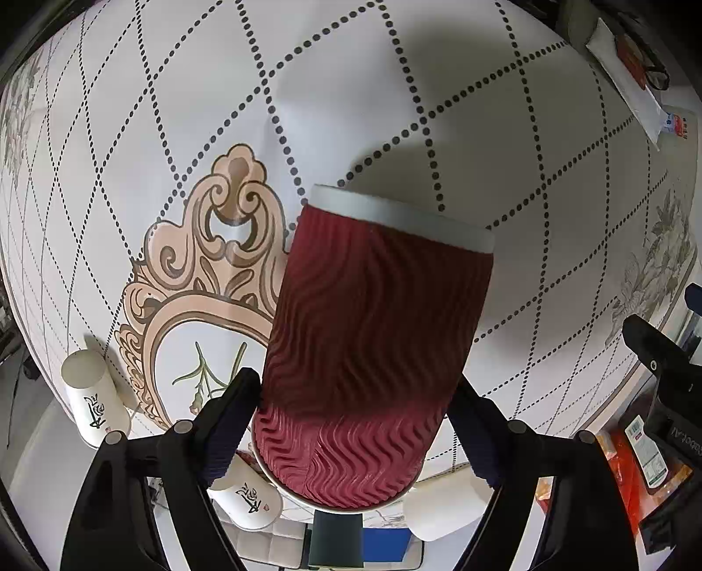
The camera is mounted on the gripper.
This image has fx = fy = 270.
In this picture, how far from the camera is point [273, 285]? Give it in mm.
about 140 millimetres

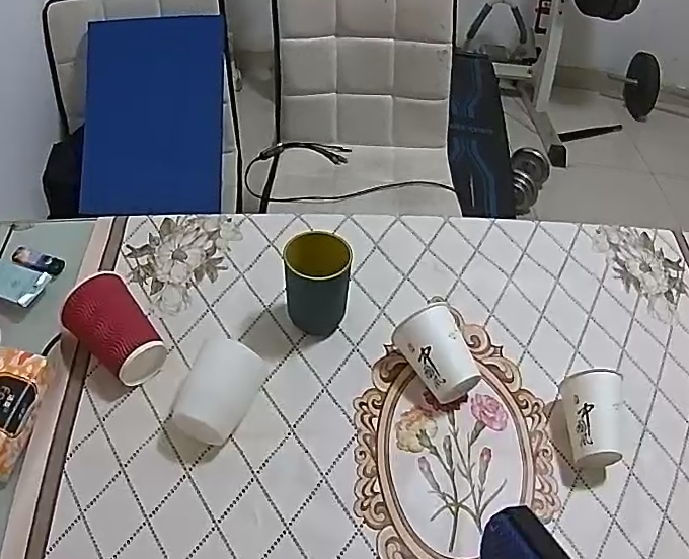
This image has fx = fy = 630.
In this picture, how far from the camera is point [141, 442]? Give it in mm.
about 617 millimetres

